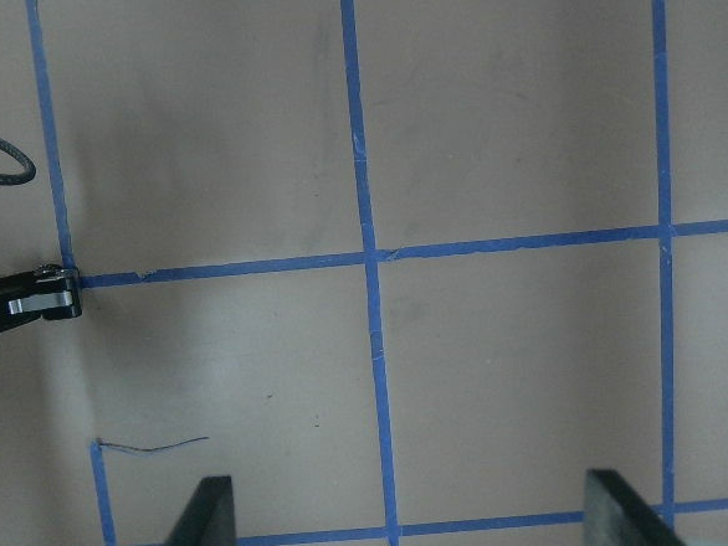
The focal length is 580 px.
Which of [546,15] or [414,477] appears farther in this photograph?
[414,477]

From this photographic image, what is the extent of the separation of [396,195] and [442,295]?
0.090 meters

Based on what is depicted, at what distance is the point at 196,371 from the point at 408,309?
184mm

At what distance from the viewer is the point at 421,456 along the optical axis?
49.2 centimetres

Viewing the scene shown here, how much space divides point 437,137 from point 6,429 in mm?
439

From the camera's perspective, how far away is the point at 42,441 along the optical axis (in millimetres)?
492

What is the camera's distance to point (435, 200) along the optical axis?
46.4 centimetres

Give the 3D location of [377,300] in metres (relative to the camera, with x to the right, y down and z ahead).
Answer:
(0.011, 0.023, 0.475)

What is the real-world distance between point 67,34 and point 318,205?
0.235 metres

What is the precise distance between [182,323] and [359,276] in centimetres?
15.2

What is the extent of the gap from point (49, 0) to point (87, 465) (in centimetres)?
38.1

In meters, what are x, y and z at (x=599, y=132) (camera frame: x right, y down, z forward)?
(0.186, -0.111, 0.457)

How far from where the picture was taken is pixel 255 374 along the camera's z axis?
1.587 ft

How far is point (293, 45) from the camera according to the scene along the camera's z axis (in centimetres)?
45.0

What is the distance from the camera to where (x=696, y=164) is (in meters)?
0.459

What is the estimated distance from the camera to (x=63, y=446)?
1.616ft

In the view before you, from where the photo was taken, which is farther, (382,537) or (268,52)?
(382,537)

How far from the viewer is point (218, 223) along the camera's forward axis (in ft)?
1.536

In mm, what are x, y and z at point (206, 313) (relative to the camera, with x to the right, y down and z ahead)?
(-130, 33, 477)

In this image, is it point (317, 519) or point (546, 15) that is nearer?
point (546, 15)

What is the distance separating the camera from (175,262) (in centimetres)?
47.2
